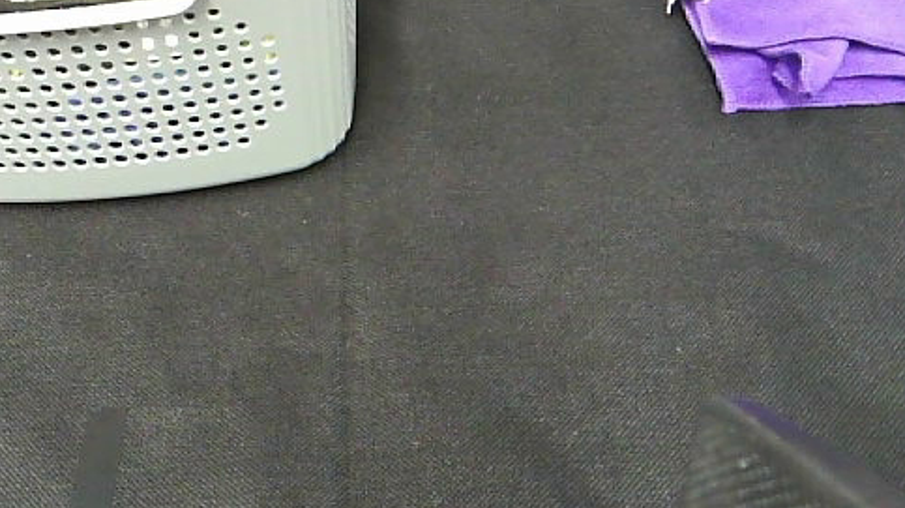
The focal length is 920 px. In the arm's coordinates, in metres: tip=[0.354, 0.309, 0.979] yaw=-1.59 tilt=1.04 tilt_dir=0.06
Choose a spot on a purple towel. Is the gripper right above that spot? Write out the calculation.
Purple towel: at (810, 21)
Where the gripper would land: below the image
Error right in the image: about 0.216 m
Error up in the image: about 0.307 m
Image right, in the arm's axes = (cos(yaw), sin(yaw)) = (cos(-1.59), sin(-1.59)) = (-0.019, -1.000)
Image up, in the arm's axes = (-sin(yaw), cos(yaw)) = (1.000, -0.019)
Move = error right * image right + error up * image up = 0.216 * (-0.019, -1.000) + 0.307 * (1.000, -0.019) = (0.303, -0.222) m
Target = tip + move = (0.354, 0.309) + (0.303, -0.222) = (0.657, 0.087) m
Length of the move = sqrt(0.303^2 + (-0.222)^2) = 0.376 m
Lined up (within 0.02 m)? 0.376 >= 0.02, so no
